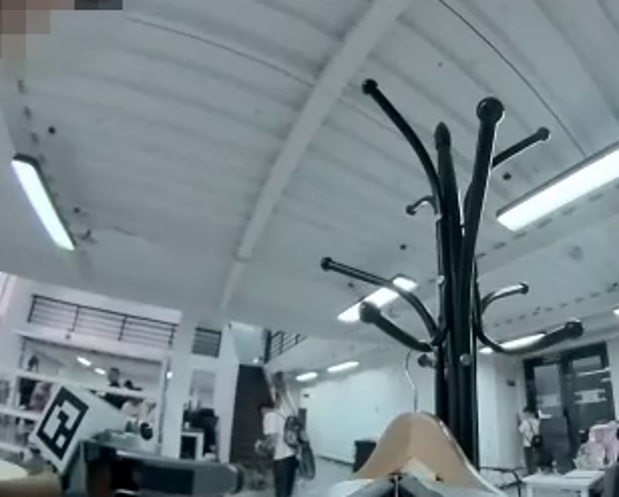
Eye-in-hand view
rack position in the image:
x=457, y=284
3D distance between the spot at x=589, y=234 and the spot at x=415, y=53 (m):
2.22
